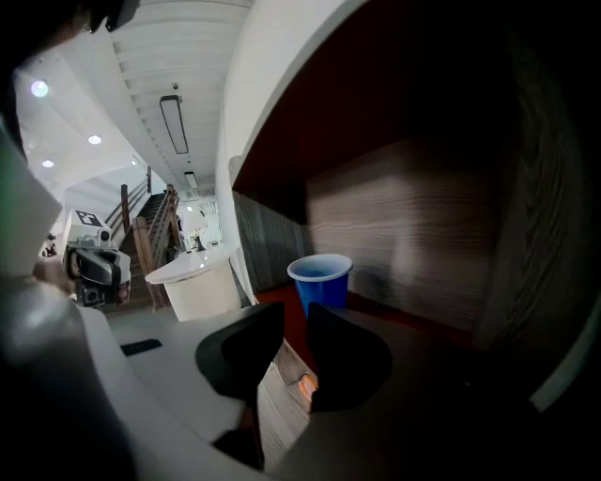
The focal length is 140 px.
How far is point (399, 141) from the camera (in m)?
0.118
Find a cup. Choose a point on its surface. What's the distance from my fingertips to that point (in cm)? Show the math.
Where the fingertips would meet: at (291, 304), depth: about 10.7 cm
Cup: at (319, 281), depth: about 13.4 cm
Forward = object depth - fingertip depth = 13.4 - 10.7 = 2.7 cm
Right of the fingertips: about 2.6 cm
Down from the fingertips: about -1.0 cm
Total distance = sqrt(forward^2 + right^2 + down^2) = sqrt(2.7^2 + 2.6^2 + (-1.0)^2) = 3.9 cm
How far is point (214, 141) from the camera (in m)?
2.138
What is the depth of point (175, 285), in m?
0.526
